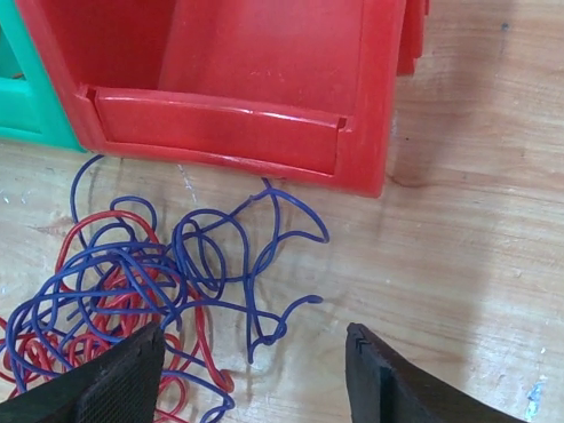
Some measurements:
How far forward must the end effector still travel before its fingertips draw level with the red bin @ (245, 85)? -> about 112 mm
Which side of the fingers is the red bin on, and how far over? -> left: 7 mm
